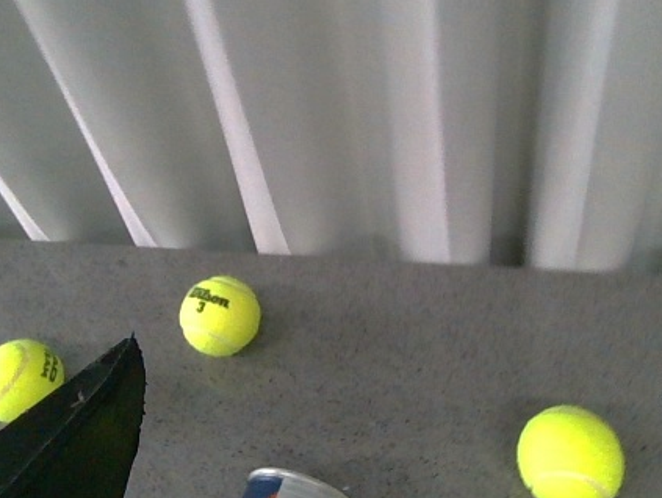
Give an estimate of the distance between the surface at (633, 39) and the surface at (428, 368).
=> 29.8cm
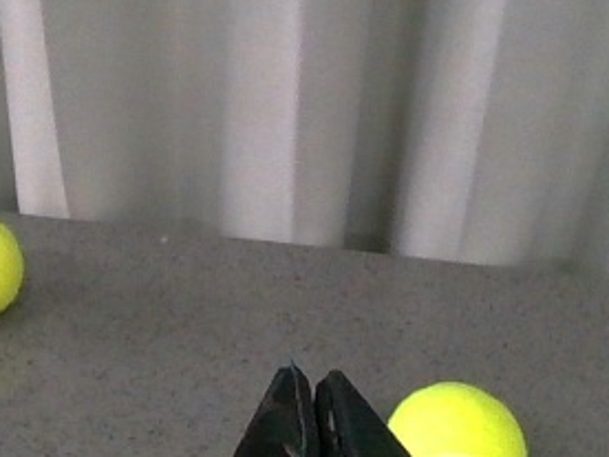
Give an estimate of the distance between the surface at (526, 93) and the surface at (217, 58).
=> 19.8cm
